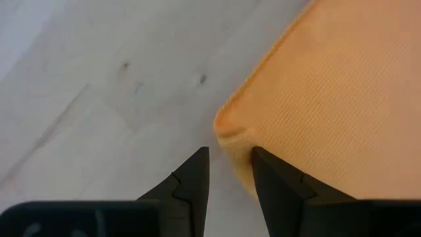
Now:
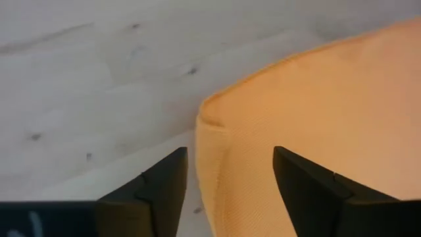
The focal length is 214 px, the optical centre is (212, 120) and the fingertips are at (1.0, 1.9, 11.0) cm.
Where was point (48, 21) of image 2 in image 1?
[53, 103]
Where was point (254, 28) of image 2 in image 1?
out of view
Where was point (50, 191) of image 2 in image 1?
out of view
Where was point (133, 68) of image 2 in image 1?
[143, 108]
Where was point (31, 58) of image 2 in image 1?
[56, 143]
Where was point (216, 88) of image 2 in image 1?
[232, 89]
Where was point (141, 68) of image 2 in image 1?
[149, 104]
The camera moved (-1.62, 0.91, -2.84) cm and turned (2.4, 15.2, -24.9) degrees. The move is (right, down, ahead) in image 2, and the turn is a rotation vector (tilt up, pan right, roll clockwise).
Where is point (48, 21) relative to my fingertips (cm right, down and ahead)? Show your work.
In image 1: (53, 103)
Lens distortion: small
Corrected for the turn = (53, 103) rotated by (-2.4, -15.2, 24.9) degrees = (-26, 11)
Parallax in x = -26 − 48 = -74 px
Pixels from centre = -26 − 212 = -238 px
Depth = (focal length × move right − pixels from centre × move ahead) / parallax = (214 × (-1.62) − (-238) × (-2.84)) / (-74) = (-346.68 − 675.92) / (-74) = -1022.6 / (-74) = 13.8 cm
Right of the camera ≈ -10.7 cm
Down from the camera ≈ -6.5 cm
Offset = (right, down, depth) − fingertips = (-10.7, -6.5, 13.8) − (1.0, 1.9, 11.0) = (-11.7, -8.4, 2.8) cm
Would closing now pinch that exact spot? no
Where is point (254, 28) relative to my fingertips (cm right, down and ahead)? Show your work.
In image 1: out of view, so can't triangulate
Depth ≈ 16.9 cm
Right of the camera = (x − centre x) × depth / focal length = (254 − 212) × 16.9 / 214 = 3.3 cm
Down from the camera = (y − centre y) × depth / focal length = (28 − 120) × 16.9 / 214 = -7.3 cm
Offset = (right, down, depth) − fingertips = (3.3, -7.3, 16.9) − (1.0, 1.9, 11.0) = (2.3, -9.2, 5.9) cm
Would closing now pinch that exact spot? no
